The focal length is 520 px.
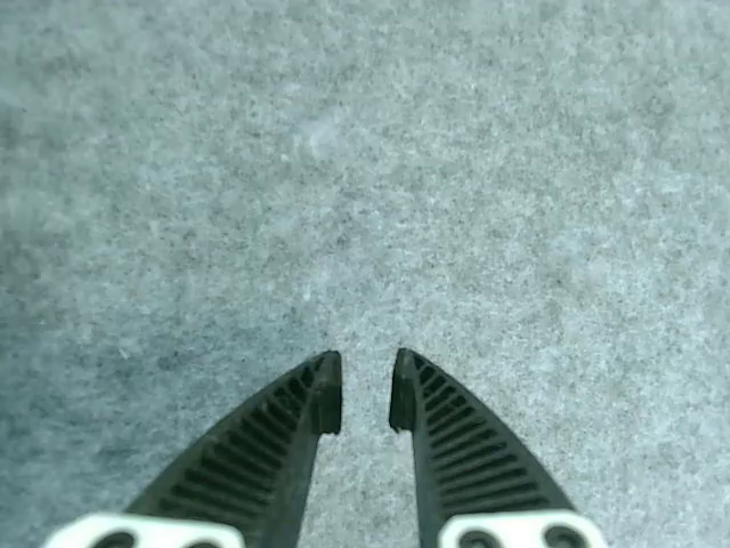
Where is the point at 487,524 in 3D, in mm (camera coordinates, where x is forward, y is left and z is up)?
(76, -18, -38)

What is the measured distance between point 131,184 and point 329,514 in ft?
0.37

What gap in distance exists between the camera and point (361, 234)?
0.17 meters

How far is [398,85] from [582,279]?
0.325 ft

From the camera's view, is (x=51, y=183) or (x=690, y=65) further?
(x=690, y=65)

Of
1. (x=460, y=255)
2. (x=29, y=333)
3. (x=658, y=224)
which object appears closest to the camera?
(x=29, y=333)

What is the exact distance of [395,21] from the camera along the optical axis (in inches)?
7.44

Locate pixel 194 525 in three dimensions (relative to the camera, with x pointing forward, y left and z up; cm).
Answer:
(7.7, 2.5, -3.8)

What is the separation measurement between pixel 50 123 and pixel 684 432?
23.8 cm

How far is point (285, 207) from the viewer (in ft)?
0.54

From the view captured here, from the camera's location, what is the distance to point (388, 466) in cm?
16.1

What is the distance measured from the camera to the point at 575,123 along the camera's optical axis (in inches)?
8.16

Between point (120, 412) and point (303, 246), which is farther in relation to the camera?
point (303, 246)

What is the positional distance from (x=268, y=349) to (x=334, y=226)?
0.04 meters

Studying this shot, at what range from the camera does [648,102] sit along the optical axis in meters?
0.22

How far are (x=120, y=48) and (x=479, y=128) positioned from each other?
0.403ft

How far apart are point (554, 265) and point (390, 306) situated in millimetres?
68

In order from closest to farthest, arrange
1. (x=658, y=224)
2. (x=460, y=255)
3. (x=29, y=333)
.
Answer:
(x=29, y=333) < (x=460, y=255) < (x=658, y=224)

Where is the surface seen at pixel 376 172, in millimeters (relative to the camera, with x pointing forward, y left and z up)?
(177, -5, 31)

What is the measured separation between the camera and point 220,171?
161 millimetres

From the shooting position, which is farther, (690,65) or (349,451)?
(690,65)

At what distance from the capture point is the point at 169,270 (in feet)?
0.50

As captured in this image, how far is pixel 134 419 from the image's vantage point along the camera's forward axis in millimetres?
143
